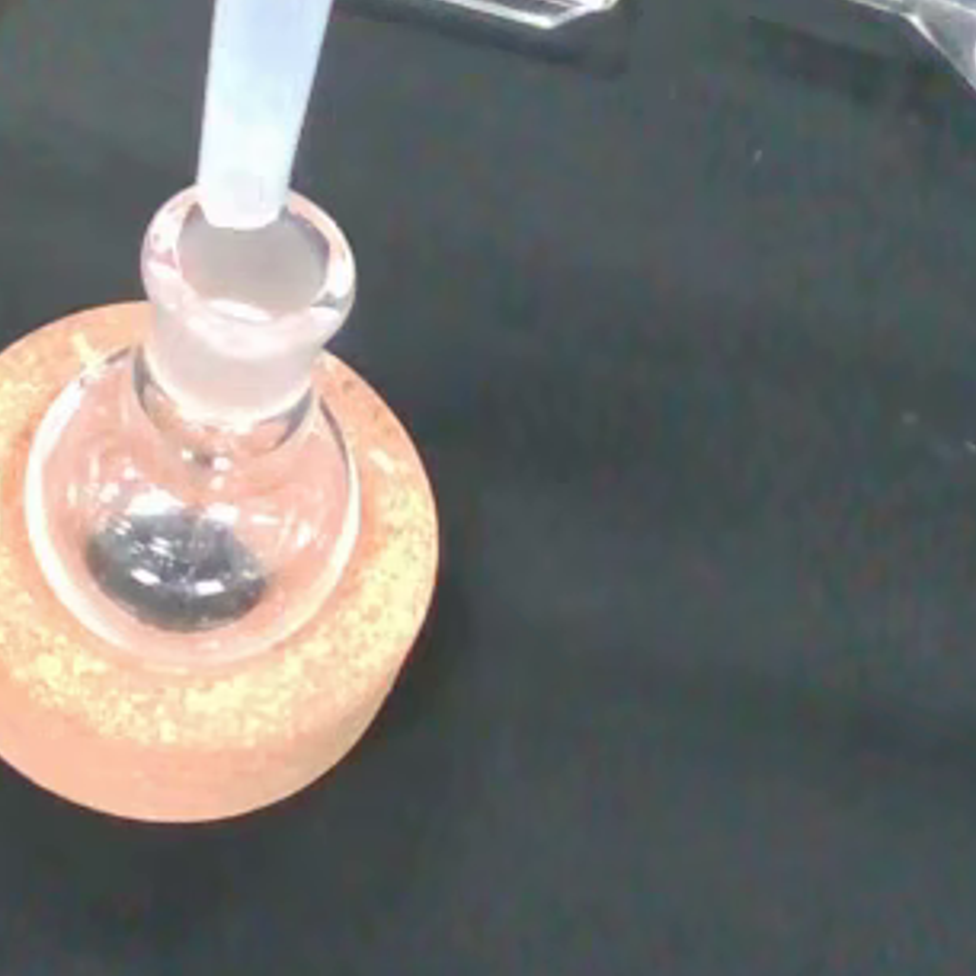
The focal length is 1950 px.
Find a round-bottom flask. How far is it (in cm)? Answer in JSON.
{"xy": [190, 484], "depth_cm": 27.6}
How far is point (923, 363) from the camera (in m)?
0.380
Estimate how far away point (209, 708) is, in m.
0.285
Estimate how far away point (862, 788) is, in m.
0.337
